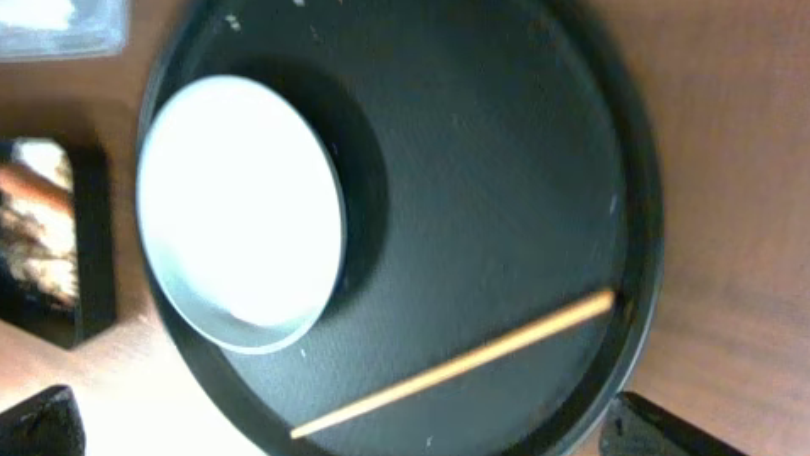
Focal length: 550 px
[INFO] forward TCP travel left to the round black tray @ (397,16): 10.1 in.
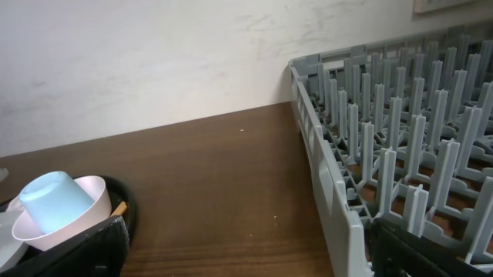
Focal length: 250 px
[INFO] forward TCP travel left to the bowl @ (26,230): 6.8 in.
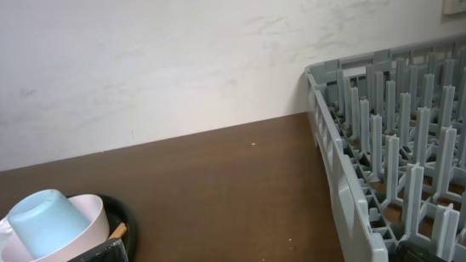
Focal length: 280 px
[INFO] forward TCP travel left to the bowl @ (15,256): 6.8 in.
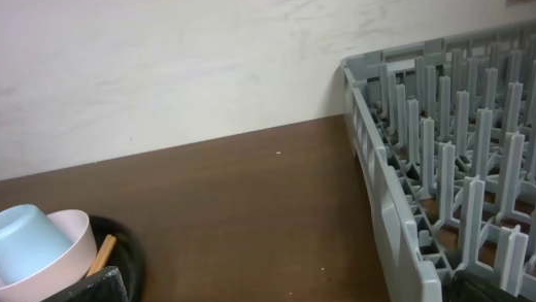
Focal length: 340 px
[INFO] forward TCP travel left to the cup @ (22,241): 7.3 in.
